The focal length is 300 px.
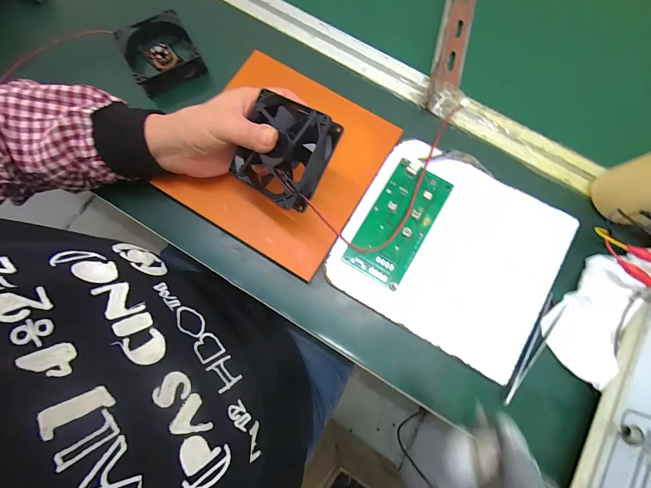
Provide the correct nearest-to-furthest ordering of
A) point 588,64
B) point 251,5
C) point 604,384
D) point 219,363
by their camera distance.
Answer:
point 219,363 < point 604,384 < point 251,5 < point 588,64

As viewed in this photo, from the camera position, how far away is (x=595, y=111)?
1.870 ft

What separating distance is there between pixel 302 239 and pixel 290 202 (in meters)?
0.068

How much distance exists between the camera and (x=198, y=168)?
0.933 feet

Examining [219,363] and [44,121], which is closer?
[219,363]

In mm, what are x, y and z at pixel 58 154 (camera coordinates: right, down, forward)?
(-238, -80, 264)

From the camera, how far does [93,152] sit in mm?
271

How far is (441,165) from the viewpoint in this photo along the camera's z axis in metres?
0.327

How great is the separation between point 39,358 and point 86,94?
0.790 feet

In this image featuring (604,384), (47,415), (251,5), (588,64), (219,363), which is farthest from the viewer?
(588,64)

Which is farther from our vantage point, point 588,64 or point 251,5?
point 588,64

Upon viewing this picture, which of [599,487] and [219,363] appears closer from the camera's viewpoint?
[219,363]

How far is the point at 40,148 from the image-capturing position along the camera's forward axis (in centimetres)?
26.4

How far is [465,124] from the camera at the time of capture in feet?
1.192

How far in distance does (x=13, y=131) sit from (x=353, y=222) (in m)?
0.326

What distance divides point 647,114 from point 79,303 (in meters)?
0.838

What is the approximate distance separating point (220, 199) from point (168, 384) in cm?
18.0

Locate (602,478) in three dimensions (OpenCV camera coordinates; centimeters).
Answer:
(23.6, 20.1, 25.4)

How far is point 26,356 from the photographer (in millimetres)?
160

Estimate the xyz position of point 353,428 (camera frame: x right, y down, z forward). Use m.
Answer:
(0.093, 0.609, 0.979)

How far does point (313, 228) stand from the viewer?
0.305 metres

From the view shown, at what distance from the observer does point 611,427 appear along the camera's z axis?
0.878 ft

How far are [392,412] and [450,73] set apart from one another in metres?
0.964
